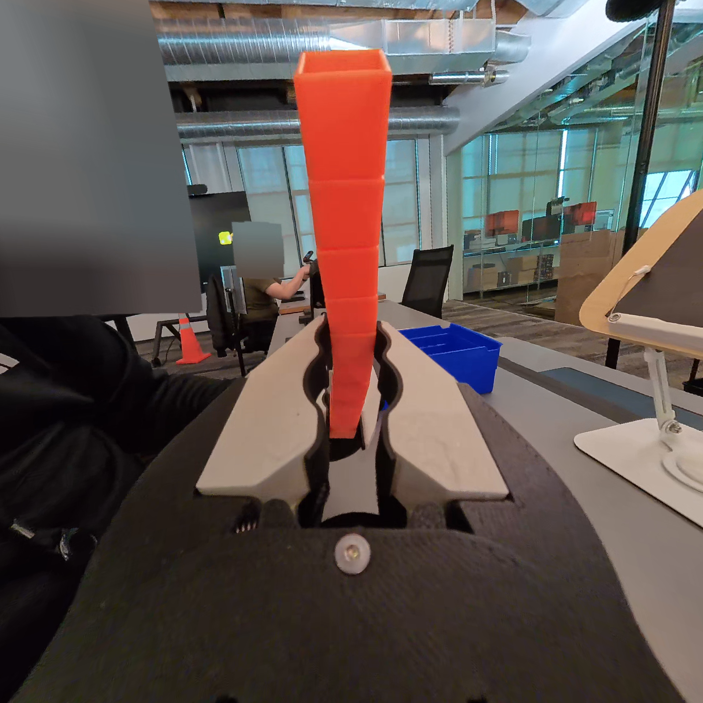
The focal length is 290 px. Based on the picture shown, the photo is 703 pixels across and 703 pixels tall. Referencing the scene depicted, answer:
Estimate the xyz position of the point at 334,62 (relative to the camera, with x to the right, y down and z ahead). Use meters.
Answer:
(-0.004, -0.068, 0.069)

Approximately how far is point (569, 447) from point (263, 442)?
1.573ft

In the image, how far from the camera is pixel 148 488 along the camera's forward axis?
0.063 m

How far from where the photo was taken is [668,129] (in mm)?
3601

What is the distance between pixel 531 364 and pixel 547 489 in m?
0.737

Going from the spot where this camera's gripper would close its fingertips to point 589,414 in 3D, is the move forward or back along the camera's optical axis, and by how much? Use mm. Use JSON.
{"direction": "forward", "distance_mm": 324}

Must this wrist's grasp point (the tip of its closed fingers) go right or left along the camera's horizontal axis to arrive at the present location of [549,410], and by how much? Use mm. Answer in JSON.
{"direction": "right", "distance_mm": 338}

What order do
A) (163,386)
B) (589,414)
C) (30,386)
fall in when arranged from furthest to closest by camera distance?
(589,414)
(163,386)
(30,386)

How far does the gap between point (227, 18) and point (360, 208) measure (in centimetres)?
378.5

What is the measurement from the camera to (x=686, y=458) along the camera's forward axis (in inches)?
13.81

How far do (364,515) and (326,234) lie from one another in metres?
0.331

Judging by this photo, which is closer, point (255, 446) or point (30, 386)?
point (255, 446)

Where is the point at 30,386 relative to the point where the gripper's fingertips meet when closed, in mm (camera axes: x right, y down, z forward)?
(-288, 46, 112)

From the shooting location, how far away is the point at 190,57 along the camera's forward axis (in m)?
2.556

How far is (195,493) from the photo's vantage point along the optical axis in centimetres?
6.2

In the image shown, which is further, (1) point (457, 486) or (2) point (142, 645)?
(1) point (457, 486)

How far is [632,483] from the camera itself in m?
0.338

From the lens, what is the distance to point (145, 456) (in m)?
0.419

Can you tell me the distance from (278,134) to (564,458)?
496.7cm

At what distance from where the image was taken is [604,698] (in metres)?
0.036

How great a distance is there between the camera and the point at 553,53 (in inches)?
111.11

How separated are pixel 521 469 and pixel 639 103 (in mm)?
5409

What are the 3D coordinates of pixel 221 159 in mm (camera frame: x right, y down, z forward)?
(-1891, -2790, 4285)

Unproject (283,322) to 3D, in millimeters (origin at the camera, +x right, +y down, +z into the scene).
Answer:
(-385, -164, 1679)

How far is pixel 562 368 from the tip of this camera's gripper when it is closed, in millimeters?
689

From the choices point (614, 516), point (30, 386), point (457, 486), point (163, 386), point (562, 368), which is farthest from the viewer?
point (562, 368)

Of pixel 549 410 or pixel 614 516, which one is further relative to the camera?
pixel 549 410
